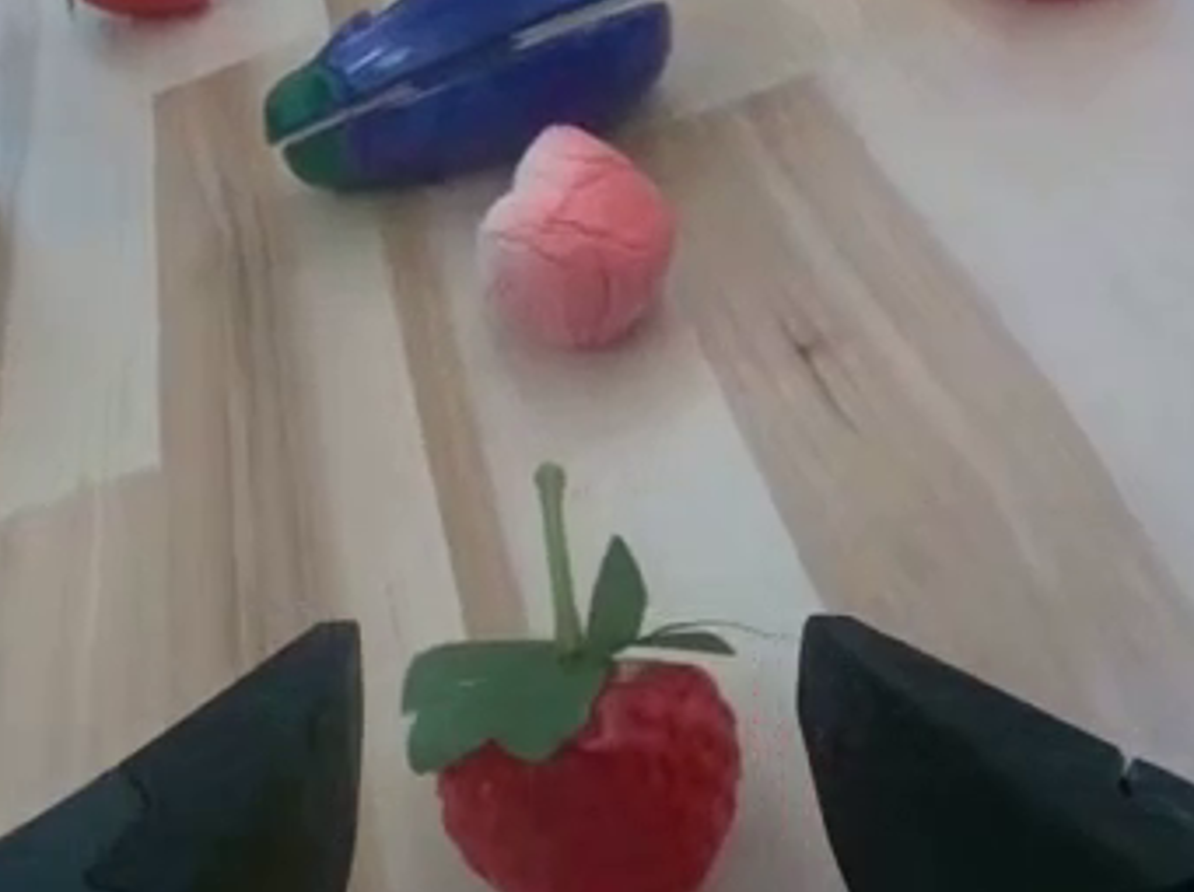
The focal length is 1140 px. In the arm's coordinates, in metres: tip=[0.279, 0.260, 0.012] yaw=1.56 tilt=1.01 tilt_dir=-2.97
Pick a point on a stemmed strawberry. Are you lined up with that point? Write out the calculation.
Stemmed strawberry: pixel (579, 781)
Where the gripper would land if lowered vertically: (592, 668)
Error right in the image ≈ -0.003 m
Error up in the image ≈ -0.011 m
Image right, in the arm's axes = (cos(yaw), sin(yaw)) = (cos(1.56), sin(1.56)) = (0.011, 1.000)
Image up, in the arm's axes = (-sin(yaw), cos(yaw)) = (-1.000, 0.011)
Move = error right × image right + error up × image up = -0.003 × (0.011, 1.000) + (-0.011) × (-1.000, 0.011) = (0.011, -0.003) m
Goal = tip + move = (0.279, 0.260) + (0.011, -0.003) = (0.290, 0.257) m
Distance to move = √(0.011² + (-0.003)²) = 0.011 m
Lined up (within 0.02 m)? 0.011 < 0.02, so yes
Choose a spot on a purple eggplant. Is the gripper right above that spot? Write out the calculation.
Purple eggplant: pixel (481, 54)
Where the gripper would land if lowered vertically: (592, 668)
Error right in the image ≈ -0.014 m
Error up in the image ≈ 0.116 m
Image right, in the arm's axes = (cos(yaw), sin(yaw)) = (cos(1.56), sin(1.56)) = (0.011, 1.000)
Image up, in the arm's axes = (-sin(yaw), cos(yaw)) = (-1.000, 0.011)
Move = error right × image right + error up × image up = -0.014 × (0.011, 1.000) + 0.116 × (-1.000, 0.011) = (-0.116, -0.013) m
Goal = tip + move = (0.279, 0.260) + (-0.116, -0.013) = (0.163, 0.247) m
Distance to move = √((-0.116)² + (-0.013)²) = 0.117 m
Lined up (within 0.02 m)? 0.117 ≥ 0.02, so no
